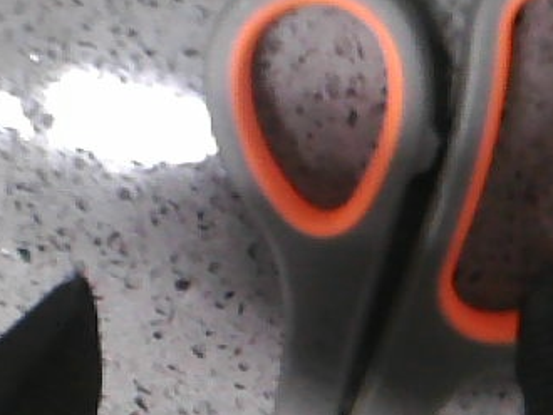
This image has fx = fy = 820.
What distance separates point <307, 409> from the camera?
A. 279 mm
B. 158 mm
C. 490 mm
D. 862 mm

B

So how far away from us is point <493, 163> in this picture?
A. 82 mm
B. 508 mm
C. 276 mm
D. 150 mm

D

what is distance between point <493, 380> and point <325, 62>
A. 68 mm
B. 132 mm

A

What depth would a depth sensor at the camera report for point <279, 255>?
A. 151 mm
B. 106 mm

A

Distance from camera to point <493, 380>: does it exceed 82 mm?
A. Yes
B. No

A

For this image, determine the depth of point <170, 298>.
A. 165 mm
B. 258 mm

A

